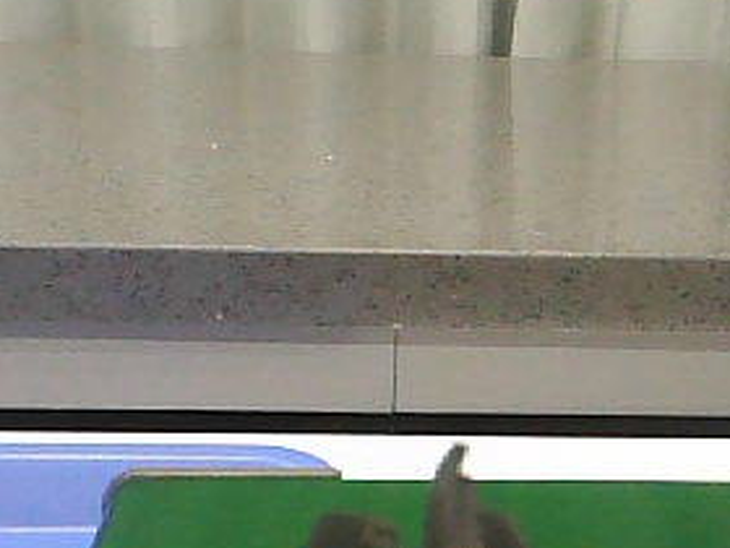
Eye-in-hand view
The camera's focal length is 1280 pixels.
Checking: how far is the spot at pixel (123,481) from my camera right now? 432 millimetres
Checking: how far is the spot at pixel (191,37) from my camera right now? 1161 millimetres
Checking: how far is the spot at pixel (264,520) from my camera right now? 411 millimetres
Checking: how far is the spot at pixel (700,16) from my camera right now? 1149 millimetres
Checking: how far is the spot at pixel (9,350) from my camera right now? 618 millimetres
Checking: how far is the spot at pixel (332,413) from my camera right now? 632 millimetres
